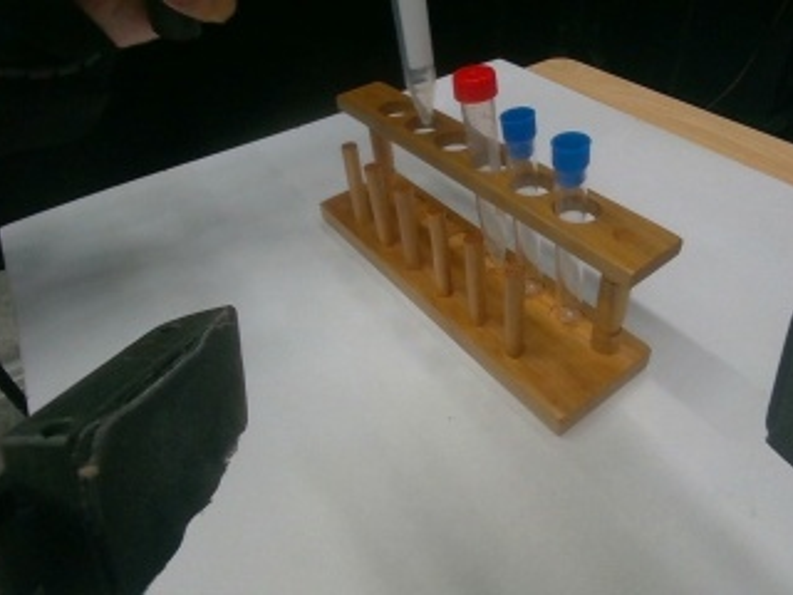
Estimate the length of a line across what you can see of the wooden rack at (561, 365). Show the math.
True size ≈ 21.2 cm
Opposite edges: (344, 193), (648, 350)
Apparent size = √((648 − 344)² + (350 − 193)²) = 342 px
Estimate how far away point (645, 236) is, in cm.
23.1
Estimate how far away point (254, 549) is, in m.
0.229
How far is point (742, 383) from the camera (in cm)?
27.6
